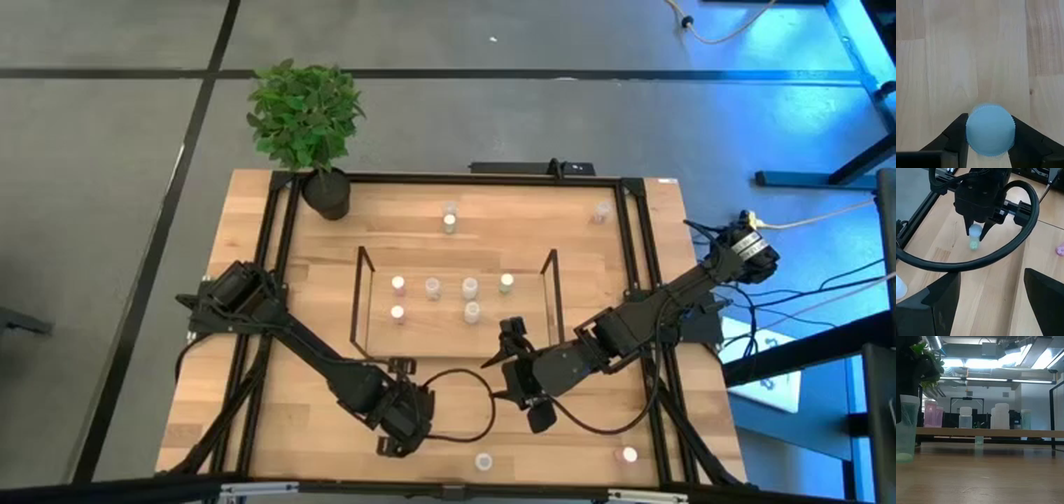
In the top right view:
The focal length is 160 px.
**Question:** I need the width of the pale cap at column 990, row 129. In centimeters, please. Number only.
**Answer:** 2.5

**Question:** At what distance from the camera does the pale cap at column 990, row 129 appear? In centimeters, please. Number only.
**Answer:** 8.2

